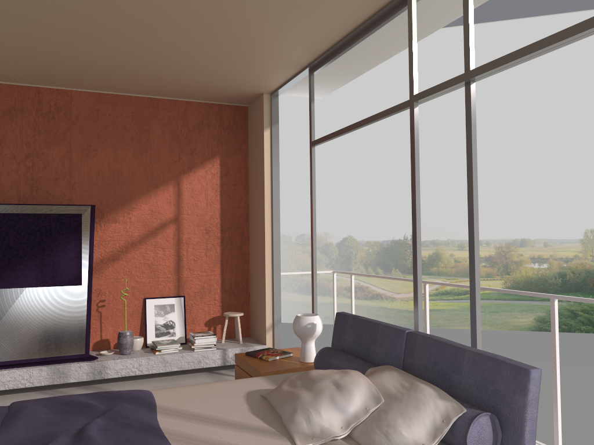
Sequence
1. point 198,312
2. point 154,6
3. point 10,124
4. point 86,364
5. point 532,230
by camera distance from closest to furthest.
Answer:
point 154,6 < point 86,364 < point 10,124 < point 198,312 < point 532,230

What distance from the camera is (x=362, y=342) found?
3.19 m

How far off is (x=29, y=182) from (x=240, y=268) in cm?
252

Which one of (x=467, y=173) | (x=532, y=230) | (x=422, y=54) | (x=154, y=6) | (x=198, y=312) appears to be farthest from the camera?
(x=422, y=54)

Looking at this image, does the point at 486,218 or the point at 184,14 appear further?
the point at 486,218

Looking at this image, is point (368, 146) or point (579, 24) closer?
point (579, 24)

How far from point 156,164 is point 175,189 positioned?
1.20 feet

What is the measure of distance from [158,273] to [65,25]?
288 centimetres

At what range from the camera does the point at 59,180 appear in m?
5.57

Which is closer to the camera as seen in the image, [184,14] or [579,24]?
[579,24]

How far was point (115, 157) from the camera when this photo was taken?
229 inches

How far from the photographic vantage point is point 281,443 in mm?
2264

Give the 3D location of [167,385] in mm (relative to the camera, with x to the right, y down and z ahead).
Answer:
(-1316, 1657, 5220)

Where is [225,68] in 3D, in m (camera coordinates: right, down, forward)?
(-0.70, -1.52, 5.05)

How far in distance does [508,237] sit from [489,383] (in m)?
20.2

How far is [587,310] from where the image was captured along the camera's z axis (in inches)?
787

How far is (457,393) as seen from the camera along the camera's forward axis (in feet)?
7.79

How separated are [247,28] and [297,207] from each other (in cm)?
1937

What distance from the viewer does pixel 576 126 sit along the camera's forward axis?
20286mm

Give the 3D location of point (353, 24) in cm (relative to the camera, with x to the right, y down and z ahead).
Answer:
(45, -157, 405)

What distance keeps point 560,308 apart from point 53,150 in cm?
2007

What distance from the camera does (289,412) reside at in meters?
2.47

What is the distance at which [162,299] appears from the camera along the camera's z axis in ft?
19.5
